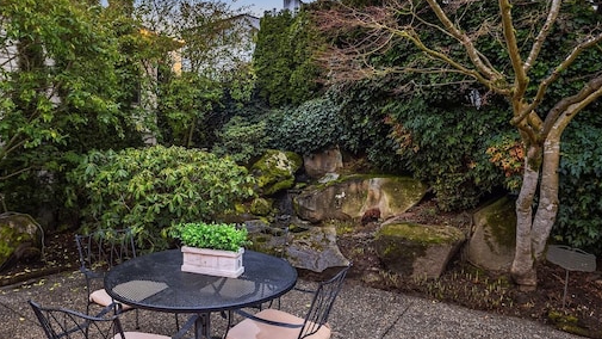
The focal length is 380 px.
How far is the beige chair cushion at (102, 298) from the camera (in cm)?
280.9
